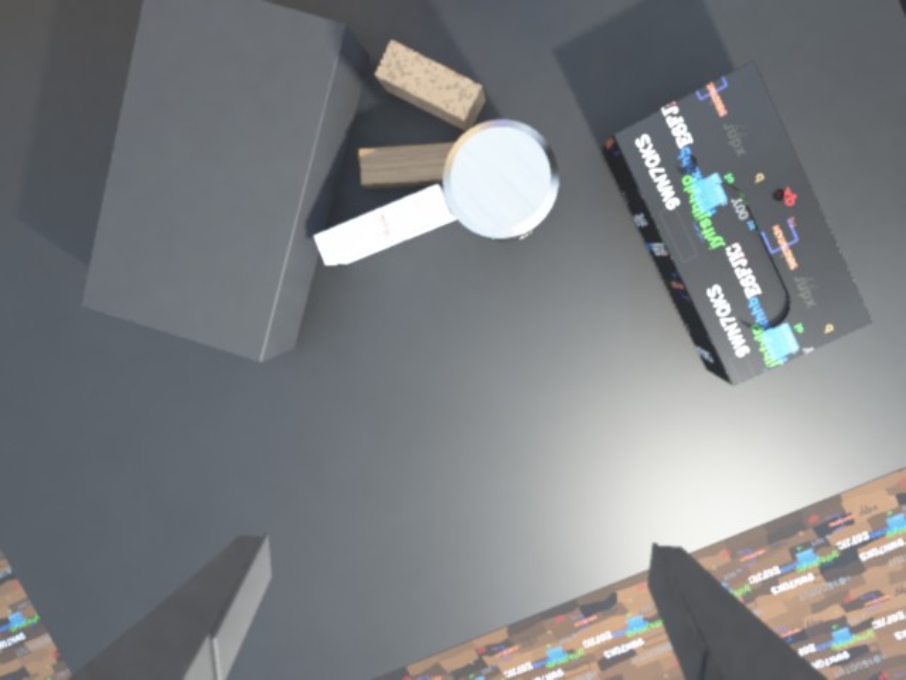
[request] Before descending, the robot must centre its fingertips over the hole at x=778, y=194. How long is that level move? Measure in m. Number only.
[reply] 0.175
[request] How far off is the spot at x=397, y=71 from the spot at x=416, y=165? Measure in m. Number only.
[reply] 0.055
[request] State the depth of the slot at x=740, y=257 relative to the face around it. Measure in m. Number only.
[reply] 0.004
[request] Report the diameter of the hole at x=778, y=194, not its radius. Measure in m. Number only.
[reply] 0.007
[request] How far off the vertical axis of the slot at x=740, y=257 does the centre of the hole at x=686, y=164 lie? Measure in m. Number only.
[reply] 0.061
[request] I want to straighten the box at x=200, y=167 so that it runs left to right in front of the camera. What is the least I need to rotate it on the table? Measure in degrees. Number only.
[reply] 73
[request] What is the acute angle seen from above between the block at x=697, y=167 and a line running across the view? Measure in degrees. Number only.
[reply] 63
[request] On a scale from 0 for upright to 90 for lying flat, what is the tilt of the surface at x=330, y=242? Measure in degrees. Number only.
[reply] 90
